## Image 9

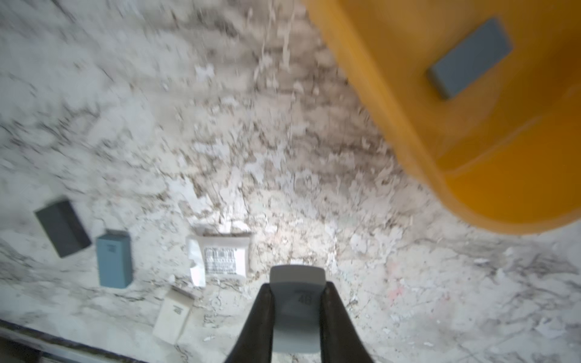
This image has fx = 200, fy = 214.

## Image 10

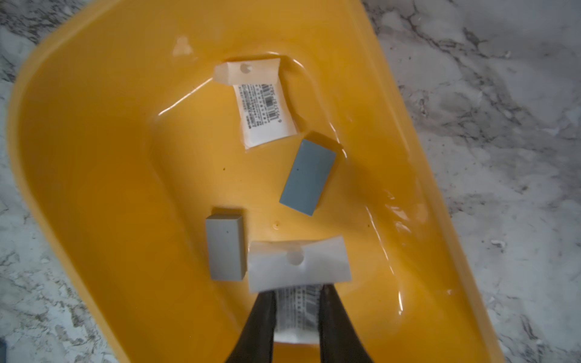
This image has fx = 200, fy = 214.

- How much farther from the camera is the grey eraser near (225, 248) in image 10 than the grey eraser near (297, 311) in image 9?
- 6.2 centimetres
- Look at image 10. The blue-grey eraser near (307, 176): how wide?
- roughly 2.5 centimetres
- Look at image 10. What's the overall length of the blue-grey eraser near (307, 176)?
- roughly 4.4 centimetres
